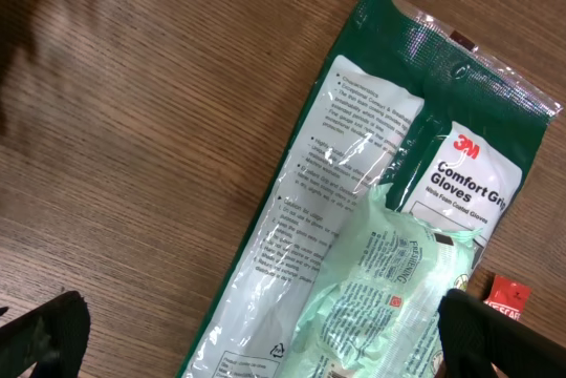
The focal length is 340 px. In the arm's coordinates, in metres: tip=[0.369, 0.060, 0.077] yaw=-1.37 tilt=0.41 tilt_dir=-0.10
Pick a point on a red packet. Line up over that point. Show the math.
Red packet: at (508, 295)
Going straight down, the gripper lands at: (245, 246)
Error right in the picture ~ 0.157 m
Error up in the picture ~ -0.035 m
Picture right, in the arm's axes = (cos(yaw), sin(yaw)) = (cos(-1.37), sin(-1.37)) = (0.199, -0.980)
Picture up, in the arm's axes = (-sin(yaw), cos(yaw)) = (0.980, 0.199)
Move = error right * picture right + error up * picture up = 0.157 * (0.199, -0.980) + (-0.035) * (0.980, 0.199) = (-0.003, -0.161) m
Goal = tip + move = (0.369, 0.060) + (-0.003, -0.161) = (0.366, -0.101) m
Distance to move = sqrt((-0.003)**2 + (-0.161)**2) = 0.161 m
Lined up already (within 0.02 m)? 0.161 >= 0.02, so no
